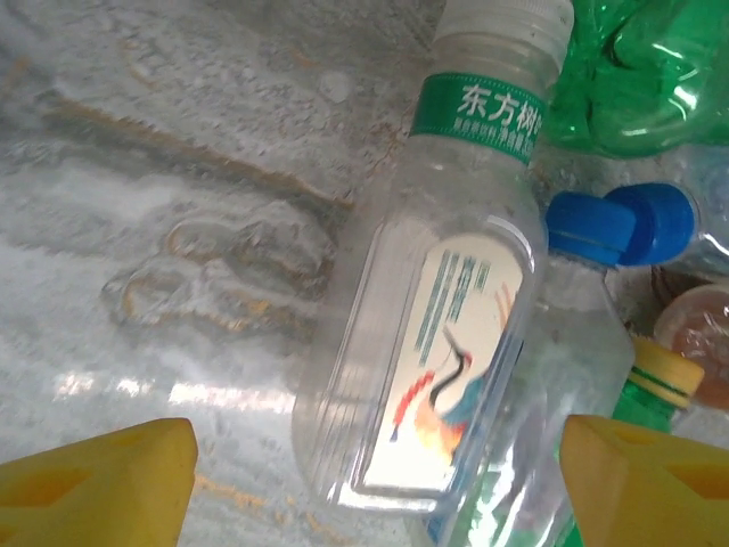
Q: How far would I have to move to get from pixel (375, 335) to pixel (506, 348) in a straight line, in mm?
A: That's roughly 41 millimeters.
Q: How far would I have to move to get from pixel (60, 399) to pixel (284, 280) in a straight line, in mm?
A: That's roughly 89 millimeters.
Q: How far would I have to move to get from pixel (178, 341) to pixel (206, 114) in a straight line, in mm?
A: That's roughly 81 millimeters.
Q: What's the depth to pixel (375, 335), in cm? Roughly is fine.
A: It's roughly 12 centimeters from the lens.
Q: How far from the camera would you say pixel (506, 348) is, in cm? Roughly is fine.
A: Maybe 14 centimeters.
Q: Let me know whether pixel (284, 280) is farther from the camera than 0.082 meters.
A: Yep
